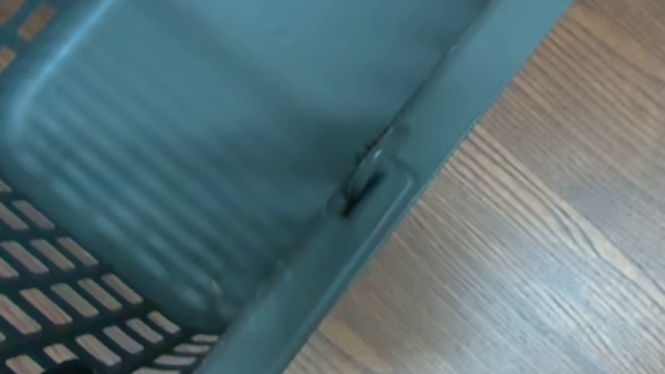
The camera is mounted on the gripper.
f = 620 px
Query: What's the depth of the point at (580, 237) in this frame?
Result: 15.7 in.
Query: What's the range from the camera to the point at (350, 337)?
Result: 16.3 in.
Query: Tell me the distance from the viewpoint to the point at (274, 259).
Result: 15.9 in.
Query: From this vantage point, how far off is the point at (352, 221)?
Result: 5.6 in.
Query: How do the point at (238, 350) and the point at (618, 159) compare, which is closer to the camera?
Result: The point at (238, 350).
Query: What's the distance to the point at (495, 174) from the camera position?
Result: 16.2 in.
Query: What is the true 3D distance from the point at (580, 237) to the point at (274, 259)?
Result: 8.0 in.
